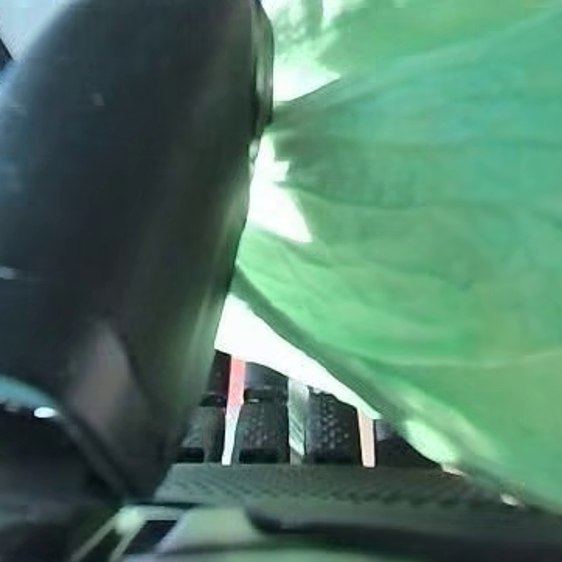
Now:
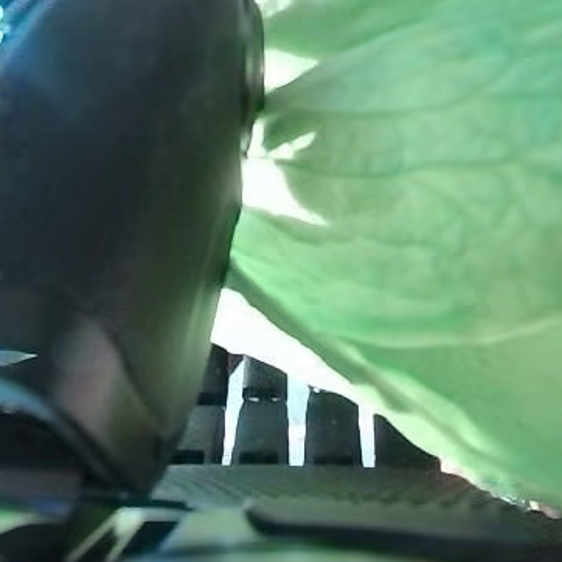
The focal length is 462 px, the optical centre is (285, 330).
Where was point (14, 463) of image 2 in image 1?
on the gripper
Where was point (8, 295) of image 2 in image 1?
on the gripper
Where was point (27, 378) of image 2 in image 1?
on the gripper
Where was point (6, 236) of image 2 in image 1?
on the gripper
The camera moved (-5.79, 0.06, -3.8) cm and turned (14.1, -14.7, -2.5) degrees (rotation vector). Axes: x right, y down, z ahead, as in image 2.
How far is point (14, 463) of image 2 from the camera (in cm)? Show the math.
In image 1: it moves with the camera, so can't triangulate
Depth by eye ~ 5.5 cm
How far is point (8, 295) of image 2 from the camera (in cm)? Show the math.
In image 1: it moves with the camera, so can't triangulate
Depth by eye ~ 5.2 cm
